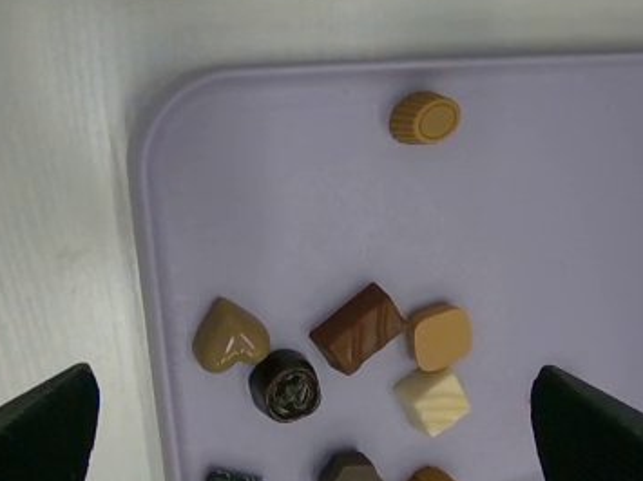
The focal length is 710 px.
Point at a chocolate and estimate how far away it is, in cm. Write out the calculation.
Position in the image: (366, 320)
Edge pixels: (326, 357), (391, 302)
Apparent size = sqrt((391 - 326)^2 + (357 - 302)^2) = 85 px
True size: about 3.4 cm
Distance from the camera = focal length * true size / apparent size = 710 * 3.4 / 85 = 28.4 cm
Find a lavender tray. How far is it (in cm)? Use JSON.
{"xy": [587, 212], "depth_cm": 32.7}
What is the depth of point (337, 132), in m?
0.27
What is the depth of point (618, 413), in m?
0.12
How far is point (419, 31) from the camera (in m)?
0.27
